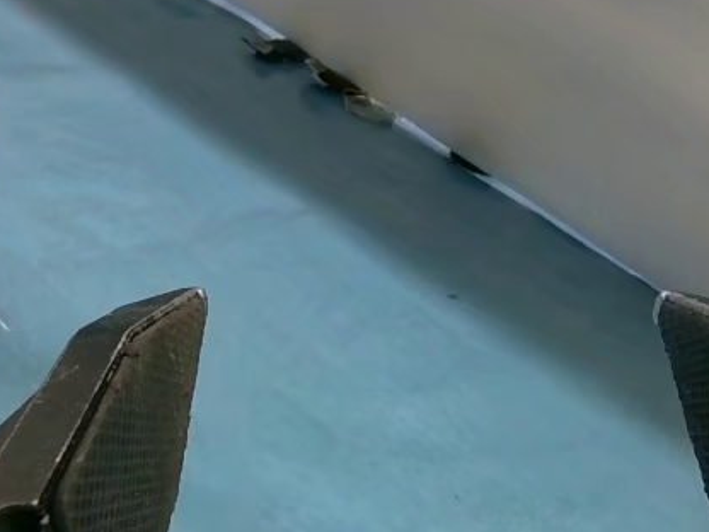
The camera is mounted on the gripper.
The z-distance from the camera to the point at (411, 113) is 0.66 m.
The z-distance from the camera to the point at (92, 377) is 0.07 m.
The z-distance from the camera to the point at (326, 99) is 0.65 m.
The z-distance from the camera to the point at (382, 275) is 0.40 m.
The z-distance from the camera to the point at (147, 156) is 0.41 m.
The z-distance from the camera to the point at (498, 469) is 0.29 m.
